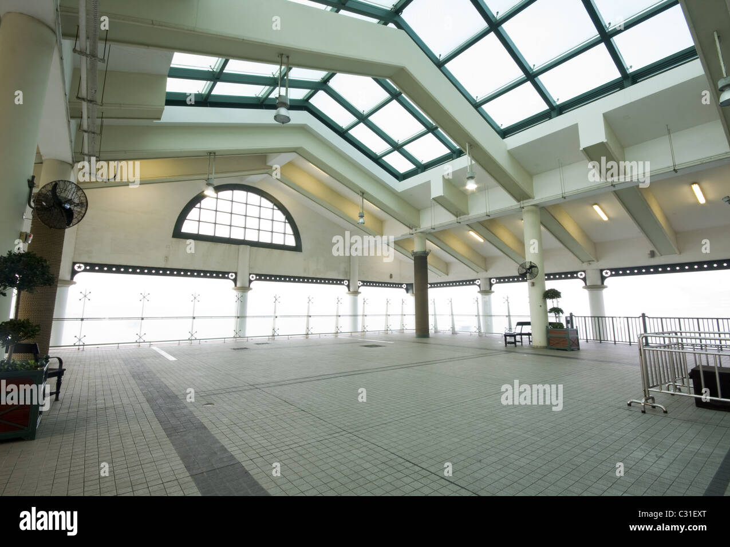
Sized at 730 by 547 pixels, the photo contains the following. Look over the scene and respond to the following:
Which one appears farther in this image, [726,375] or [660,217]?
[660,217]

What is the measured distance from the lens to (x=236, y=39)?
6.15 meters

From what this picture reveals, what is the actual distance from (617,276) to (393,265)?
11.9 meters

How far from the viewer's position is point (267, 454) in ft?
9.87

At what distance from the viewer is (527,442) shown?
10.8 feet

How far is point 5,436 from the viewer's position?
3264mm

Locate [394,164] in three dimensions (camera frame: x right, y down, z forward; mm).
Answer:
(1323, -4947, 14913)

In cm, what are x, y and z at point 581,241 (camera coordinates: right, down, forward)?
(941, -138, 1432)

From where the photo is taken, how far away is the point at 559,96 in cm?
983

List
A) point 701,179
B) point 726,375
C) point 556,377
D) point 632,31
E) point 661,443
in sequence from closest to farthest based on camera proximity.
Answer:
point 661,443
point 726,375
point 556,377
point 632,31
point 701,179

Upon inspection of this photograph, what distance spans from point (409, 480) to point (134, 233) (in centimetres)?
1488

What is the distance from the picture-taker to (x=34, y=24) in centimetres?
407

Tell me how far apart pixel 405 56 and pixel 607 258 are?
41.4ft

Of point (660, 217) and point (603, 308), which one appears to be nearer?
point (660, 217)

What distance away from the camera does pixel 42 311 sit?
6978 mm

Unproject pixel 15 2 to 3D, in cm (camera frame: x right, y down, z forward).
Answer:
(-414, -322, 387)

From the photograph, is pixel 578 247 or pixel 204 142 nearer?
pixel 204 142

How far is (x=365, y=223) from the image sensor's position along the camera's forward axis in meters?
18.2

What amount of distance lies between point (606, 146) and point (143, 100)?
471 inches

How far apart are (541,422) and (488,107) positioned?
396 inches

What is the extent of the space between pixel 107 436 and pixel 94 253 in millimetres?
11981

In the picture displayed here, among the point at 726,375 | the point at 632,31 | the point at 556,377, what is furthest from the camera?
the point at 632,31

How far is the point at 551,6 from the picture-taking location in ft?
24.7
